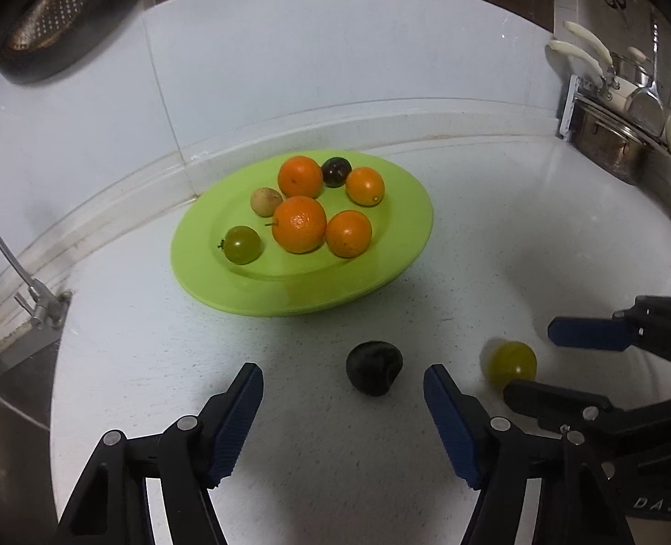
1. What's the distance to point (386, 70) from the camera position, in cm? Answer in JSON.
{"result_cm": 28.5}
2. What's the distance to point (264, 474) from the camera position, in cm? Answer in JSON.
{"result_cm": 10.9}
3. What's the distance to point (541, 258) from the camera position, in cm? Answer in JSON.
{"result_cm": 19.1}
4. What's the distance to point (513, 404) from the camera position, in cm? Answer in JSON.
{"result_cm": 10.0}
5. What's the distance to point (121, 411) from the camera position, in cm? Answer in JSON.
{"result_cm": 13.0}
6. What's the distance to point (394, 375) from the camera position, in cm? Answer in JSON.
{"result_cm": 12.8}
